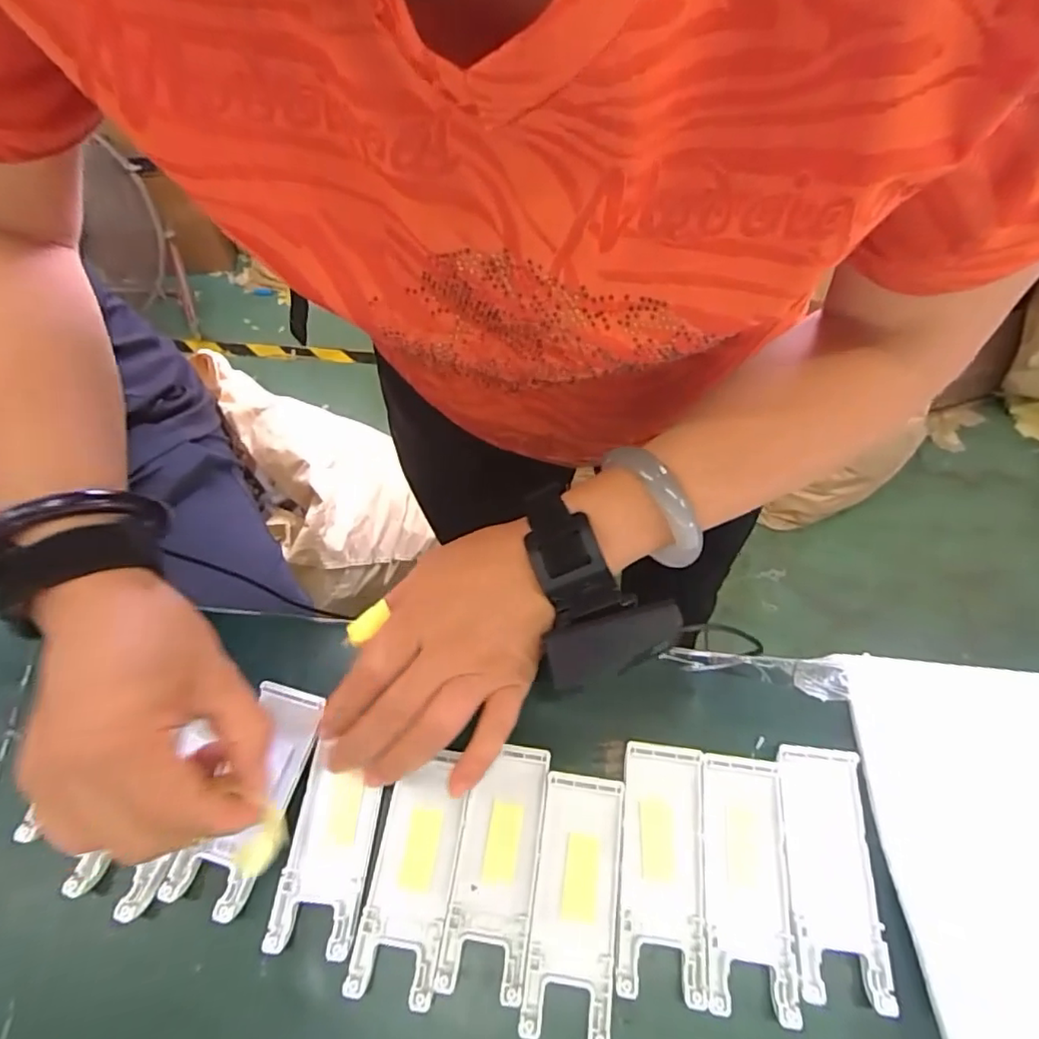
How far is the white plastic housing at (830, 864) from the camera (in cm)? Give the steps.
Edges: (835, 750), (878, 1014)
Actual span ≈ 12.8 cm
Span in pixels = √((878 - 835)² + (1014 - 750)²) = 267 px
Focal length ≈ 600 px
Depth = focal length · actual span / span in pixels = 600 · 12.8 / 267 = 28.8 cm
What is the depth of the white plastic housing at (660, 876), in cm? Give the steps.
Edges: (689, 748), (689, 1008)
Actual span ≈ 12.5 cm
Span in pixels = 1008 - 748 = 260 px
Depth = focal length · actual span / span in pixels = 600 · 12.5 / 260 = 28.8 cm
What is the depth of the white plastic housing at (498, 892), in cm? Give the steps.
Edges: (537, 749), (501, 1003)
Actual span ≈ 12.5 cm
Span in pixels = √((537 - 501)² + (1003 - 749)²) = 257 px
Depth = focal length · actual span / span in pixels = 600 · 12.5 / 257 = 29.2 cm
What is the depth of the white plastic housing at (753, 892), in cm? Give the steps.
Edges: (770, 761), (781, 1025)
Actual span ≈ 12.7 cm
Span in pixels = √((781 - 770)² + (1025 - 761)²) = 264 px
Depth = focal length · actual span / span in pixels = 600 · 12.7 / 264 = 28.9 cm
